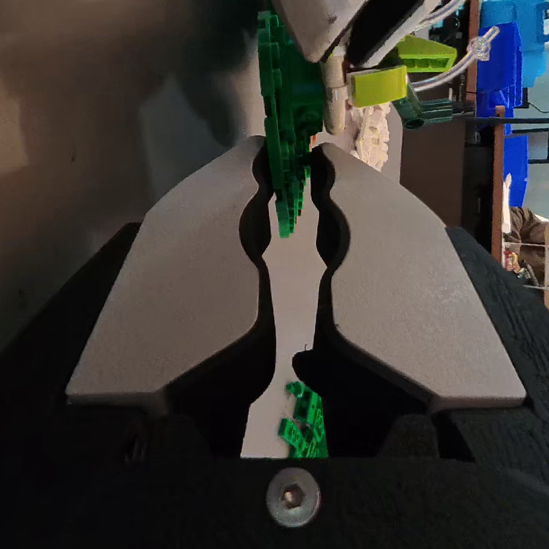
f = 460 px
The distance from the camera to the spot at pixel x=51, y=343 is 8 centimeters.
Out of the spot at pixel x=165, y=197 and the spot at pixel x=233, y=335, closest to the camera is the spot at pixel x=233, y=335.
The spot at pixel x=100, y=73 has a depth from the camera of 11 centimeters.
Of the pair the spot at pixel x=175, y=390 and the spot at pixel x=141, y=40, the one farther out is the spot at pixel x=141, y=40.
In camera coordinates, the spot at pixel x=432, y=251 has a depth of 9 centimeters.
